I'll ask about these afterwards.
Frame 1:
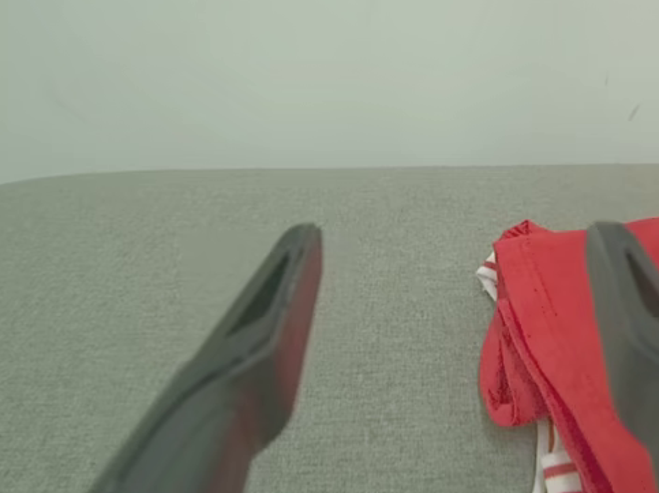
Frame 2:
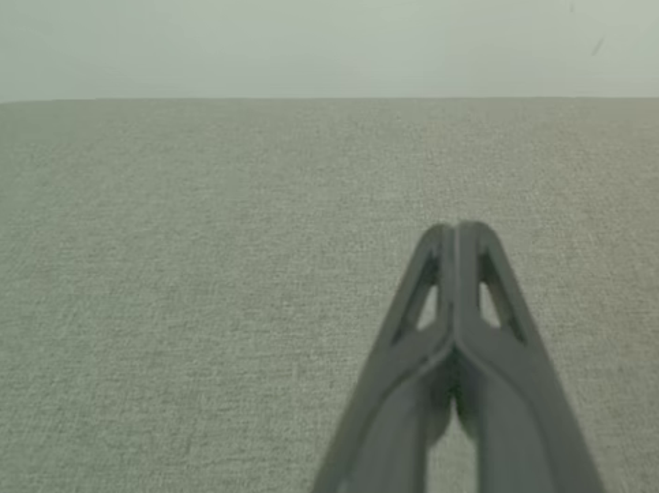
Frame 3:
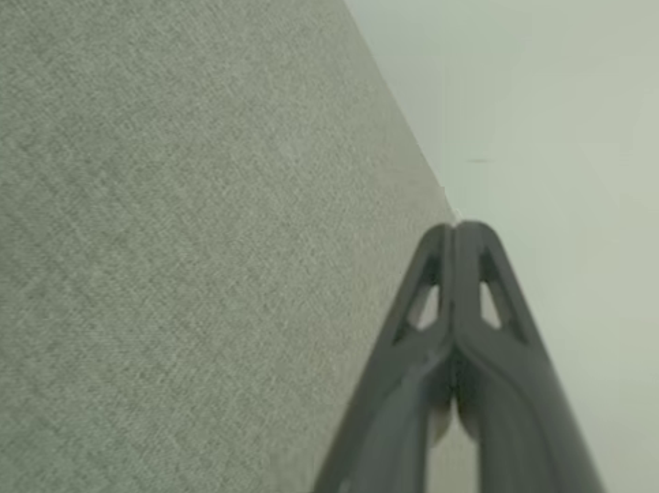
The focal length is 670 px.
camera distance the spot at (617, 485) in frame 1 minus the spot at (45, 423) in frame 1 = -0.105 m
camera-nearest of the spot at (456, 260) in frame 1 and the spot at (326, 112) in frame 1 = the spot at (456, 260) in frame 1
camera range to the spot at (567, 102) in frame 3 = 0.570 m
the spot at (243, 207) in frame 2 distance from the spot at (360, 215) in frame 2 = 0.062 m
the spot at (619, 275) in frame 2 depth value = 0.284 m
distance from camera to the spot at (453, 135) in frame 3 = 0.611 m
